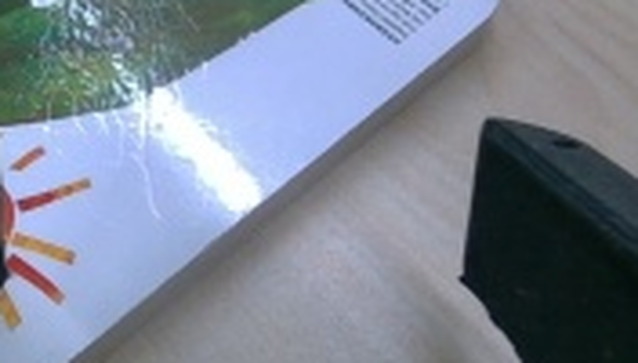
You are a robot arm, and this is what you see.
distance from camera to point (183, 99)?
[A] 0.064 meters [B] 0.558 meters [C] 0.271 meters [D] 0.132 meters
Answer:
[D]
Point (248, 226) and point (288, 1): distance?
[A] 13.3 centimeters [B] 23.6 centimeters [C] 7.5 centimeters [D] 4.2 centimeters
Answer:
[D]
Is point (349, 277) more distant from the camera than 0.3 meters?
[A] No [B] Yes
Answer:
[A]
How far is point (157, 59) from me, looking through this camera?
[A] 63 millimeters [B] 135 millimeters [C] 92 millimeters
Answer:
[B]
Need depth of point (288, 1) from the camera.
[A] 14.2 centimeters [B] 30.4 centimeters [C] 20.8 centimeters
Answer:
[A]
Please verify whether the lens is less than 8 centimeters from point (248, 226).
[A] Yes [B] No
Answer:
[B]
